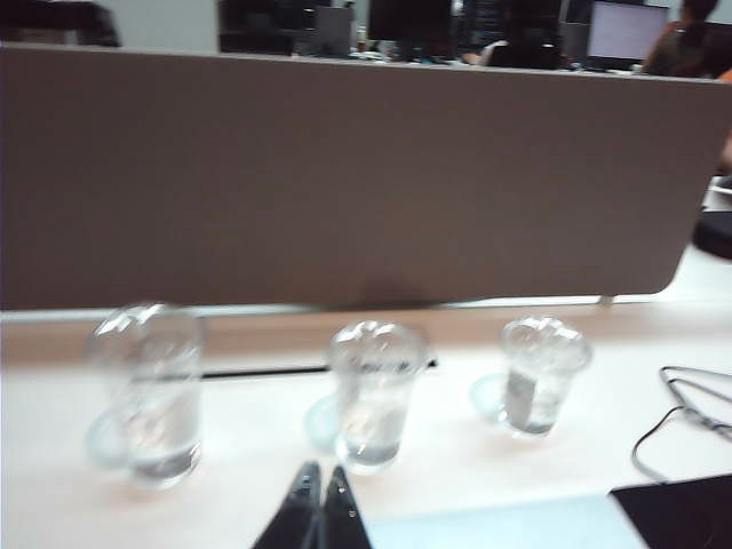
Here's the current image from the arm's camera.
The estimated depth of the surface at (647, 380) from the camera is 0.680 metres.
The surface at (307, 358) sits 0.674 metres from the camera.
The estimated depth of the surface at (493, 231) from the camera is 0.736 metres.
From the surface at (307, 358) to the surface at (613, 125) it is 0.502 metres.
Of the surface at (154, 262) and the surface at (700, 277), nearest the camera position is the surface at (154, 262).
The distance from the camera to the surface at (693, 361) comes out to 0.721 metres.
The Euclidean distance from the surface at (493, 231) to the surface at (693, 361) measures 0.328 metres.
